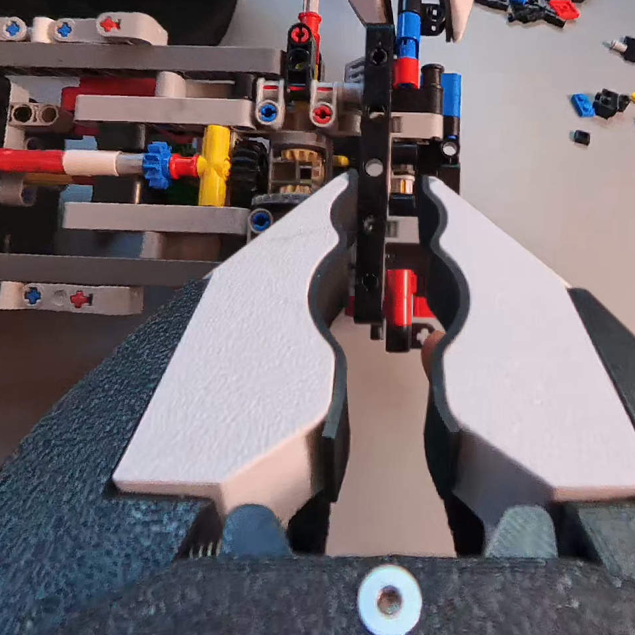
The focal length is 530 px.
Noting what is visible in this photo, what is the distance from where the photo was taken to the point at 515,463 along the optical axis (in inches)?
2.63

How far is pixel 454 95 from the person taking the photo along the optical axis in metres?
0.154

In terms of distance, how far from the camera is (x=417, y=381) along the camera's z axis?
8.11 inches

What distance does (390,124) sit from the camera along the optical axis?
5.45 inches

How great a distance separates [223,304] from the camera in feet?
0.309

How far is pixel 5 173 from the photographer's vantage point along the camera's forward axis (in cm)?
16.8

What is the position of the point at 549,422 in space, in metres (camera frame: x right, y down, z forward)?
(0.031, 0.013, 0.070)

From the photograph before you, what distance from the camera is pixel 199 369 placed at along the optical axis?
84mm

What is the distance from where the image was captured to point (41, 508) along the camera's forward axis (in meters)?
0.071

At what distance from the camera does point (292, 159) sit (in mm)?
154
